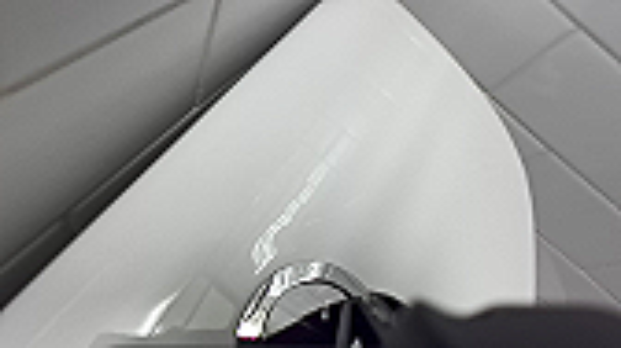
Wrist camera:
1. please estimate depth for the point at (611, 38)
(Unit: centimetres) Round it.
25
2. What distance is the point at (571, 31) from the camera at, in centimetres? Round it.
26
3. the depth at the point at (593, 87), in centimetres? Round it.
28
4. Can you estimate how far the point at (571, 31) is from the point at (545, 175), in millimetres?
143
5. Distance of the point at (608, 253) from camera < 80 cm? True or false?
true
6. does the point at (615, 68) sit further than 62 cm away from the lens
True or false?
false
